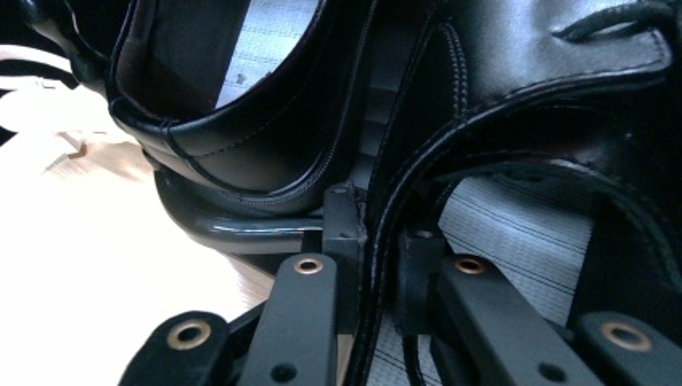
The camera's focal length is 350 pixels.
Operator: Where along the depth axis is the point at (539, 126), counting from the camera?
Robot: 7.0 cm
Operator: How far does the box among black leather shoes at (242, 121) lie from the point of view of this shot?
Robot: 10.8 cm
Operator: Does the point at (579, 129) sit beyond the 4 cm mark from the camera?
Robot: yep
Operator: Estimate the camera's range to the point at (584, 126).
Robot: 6.7 cm
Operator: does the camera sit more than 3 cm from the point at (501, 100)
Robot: yep
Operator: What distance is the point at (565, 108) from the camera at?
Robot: 6.8 cm
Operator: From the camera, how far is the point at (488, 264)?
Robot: 7.4 cm
